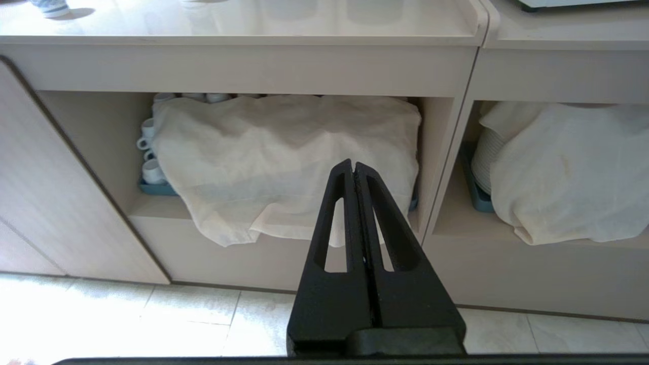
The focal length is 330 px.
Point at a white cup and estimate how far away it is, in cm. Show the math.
Pixel: (154, 176)
Endpoints: (146, 161), (157, 184)
Size in pixels = √((157 - 146)² + (184 - 161)²) = 25 px
Physical size ≈ 7.3 cm
Depth = focal length × physical size / size in pixels = 330 × 7.3 / 25 = 96.4 cm
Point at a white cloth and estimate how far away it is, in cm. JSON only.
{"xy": [249, 151], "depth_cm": 83.6}
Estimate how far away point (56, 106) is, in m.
0.69
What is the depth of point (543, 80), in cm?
52.1
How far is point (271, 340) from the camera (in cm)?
105.8
